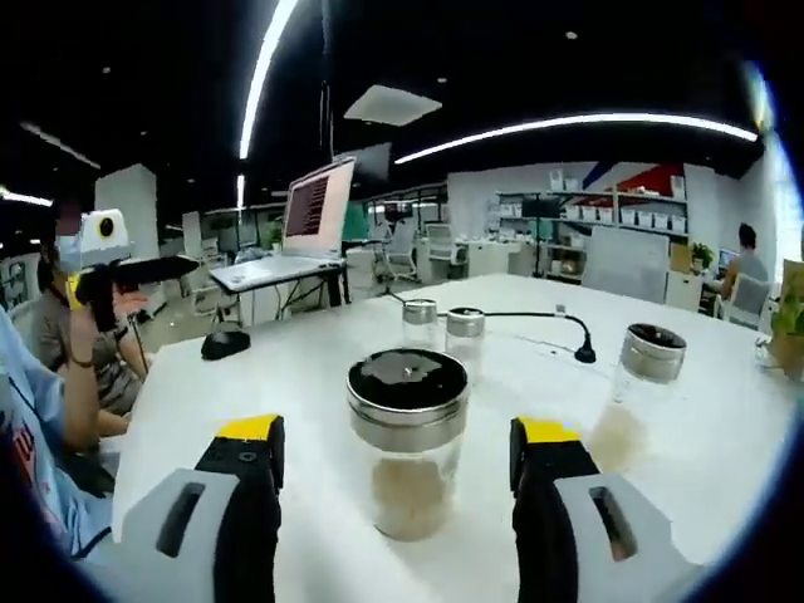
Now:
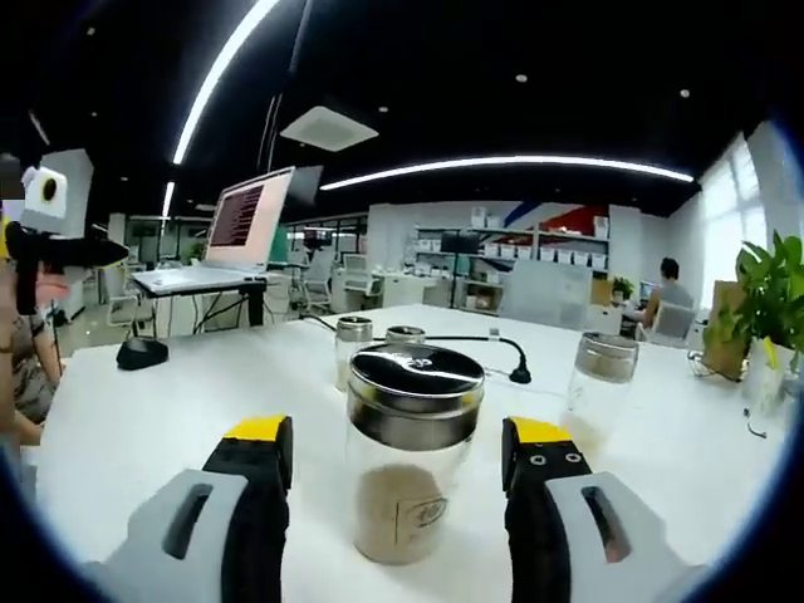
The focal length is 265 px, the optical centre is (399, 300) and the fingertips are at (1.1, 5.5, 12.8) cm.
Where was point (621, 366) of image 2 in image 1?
[664, 367]
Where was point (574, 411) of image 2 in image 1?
[621, 403]
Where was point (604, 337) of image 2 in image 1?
[656, 330]
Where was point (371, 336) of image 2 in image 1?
[434, 317]
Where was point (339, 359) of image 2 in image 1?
[407, 339]
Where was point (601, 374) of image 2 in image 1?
[644, 374]
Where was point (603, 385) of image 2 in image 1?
[647, 383]
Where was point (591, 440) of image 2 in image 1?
[633, 433]
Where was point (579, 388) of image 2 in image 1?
[626, 382]
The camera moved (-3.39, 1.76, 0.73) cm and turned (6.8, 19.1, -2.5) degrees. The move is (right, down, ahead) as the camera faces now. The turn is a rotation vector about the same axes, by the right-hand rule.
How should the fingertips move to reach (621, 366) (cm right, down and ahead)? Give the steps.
In image 1: (664, 367)
Lens distortion: too large to triangulate
Depth by eye ≈ 13.7 cm
Right of the camera ≈ 16.0 cm
Down from the camera ≈ 4.7 cm
From the fingertips = (right, down, depth) - fingertips = (16.0, 4.7, 13.7) - (1.1, 5.5, 12.8) = (14.9, -0.8, 0.9) cm
Between the fingers? no
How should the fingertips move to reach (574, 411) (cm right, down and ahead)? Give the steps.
In image 1: (621, 403)
Lens distortion: too large to triangulate
Depth by eye ≈ 16.2 cm
Right of the camera ≈ 13.8 cm
Down from the camera ≈ 8.8 cm
From the fingertips = (right, down, depth) - fingertips = (13.8, 8.8, 16.2) - (1.1, 5.5, 12.8) = (12.7, 3.3, 3.4) cm
Between the fingers? no
